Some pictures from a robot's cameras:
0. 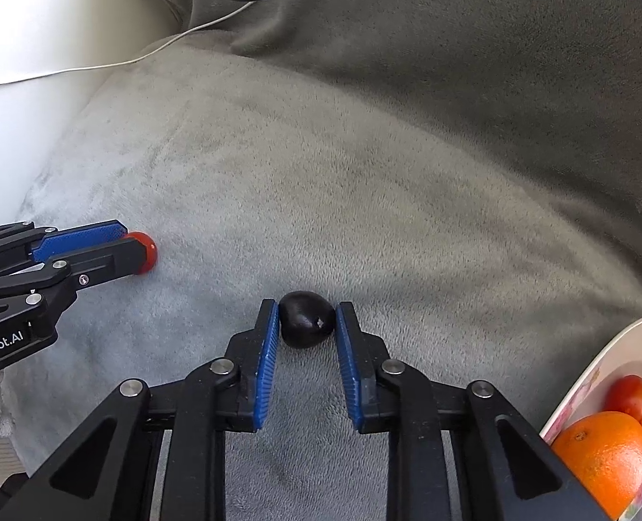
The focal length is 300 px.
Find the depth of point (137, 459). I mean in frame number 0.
4.7 cm
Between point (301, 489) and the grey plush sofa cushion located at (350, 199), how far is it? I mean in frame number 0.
15.0 cm
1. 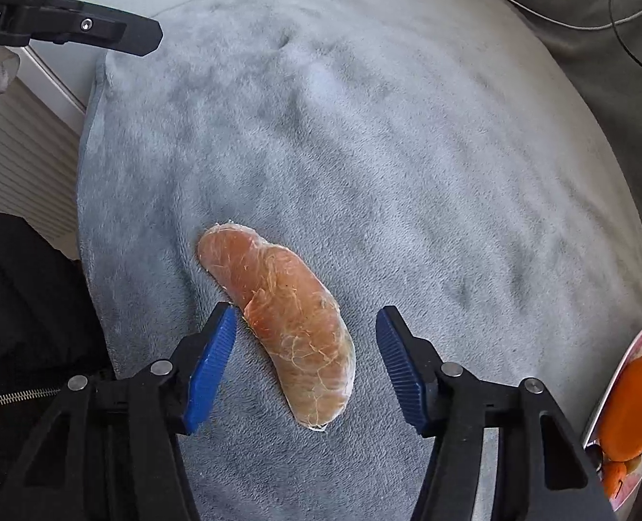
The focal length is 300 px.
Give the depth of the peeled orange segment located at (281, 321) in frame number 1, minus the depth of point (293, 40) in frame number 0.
-6.7 cm
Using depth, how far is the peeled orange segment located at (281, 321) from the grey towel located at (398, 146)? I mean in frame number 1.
12.0 cm
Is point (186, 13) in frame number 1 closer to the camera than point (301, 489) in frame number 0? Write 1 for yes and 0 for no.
0
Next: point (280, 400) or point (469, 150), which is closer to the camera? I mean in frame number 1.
point (280, 400)
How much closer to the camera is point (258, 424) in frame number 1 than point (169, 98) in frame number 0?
5.6 cm
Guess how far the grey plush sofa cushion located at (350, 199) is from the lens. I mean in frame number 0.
14.8 cm
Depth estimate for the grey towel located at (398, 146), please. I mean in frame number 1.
16.5 cm
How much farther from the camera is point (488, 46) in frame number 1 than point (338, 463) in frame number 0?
6.7 cm
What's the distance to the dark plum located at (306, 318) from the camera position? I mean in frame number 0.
12.0 cm
